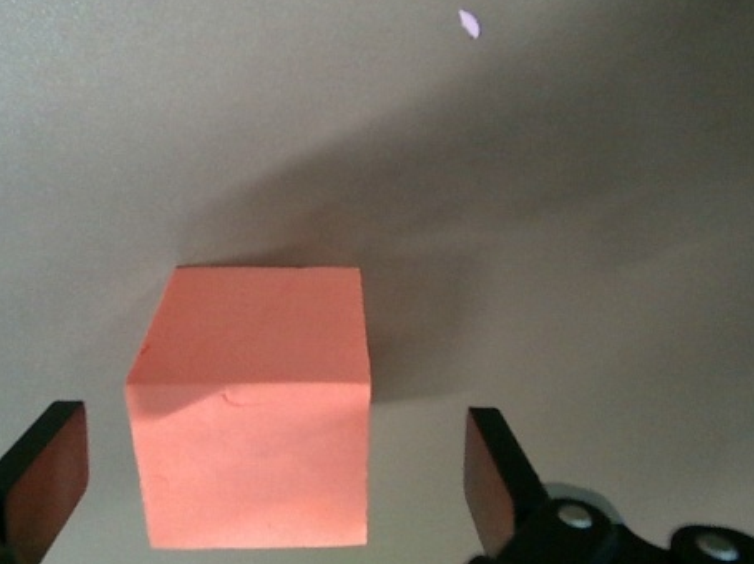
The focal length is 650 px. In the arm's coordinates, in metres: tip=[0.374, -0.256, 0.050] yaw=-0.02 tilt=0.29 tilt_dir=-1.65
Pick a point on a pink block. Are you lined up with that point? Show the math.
Pink block: pixel (248, 392)
Spot straight below the gripper: (277, 432)
Gap right in the picture ≈ -0.007 m
Gap up in the picture ≈ 0.013 m
Picture right, in the arm's axes = (cos(yaw), sin(yaw)) = (cos(-0.02), sin(-0.02)) = (1.000, -0.020)
Picture up, in the arm's axes = (-sin(yaw), cos(yaw)) = (0.020, 1.000)
Move = gap right × picture right + gap up × picture up = -0.007 × (1.000, -0.020) + 0.013 × (0.020, 1.000) = (-0.007, 0.013) m
New position = tip + move = (0.374, -0.256) + (-0.007, 0.013) = (0.367, -0.243) m
Length of the move = √((-0.007)² + 0.013²) = 0.015 m
Lined up (within 0.02 m)? 0.015 < 0.02, so yes
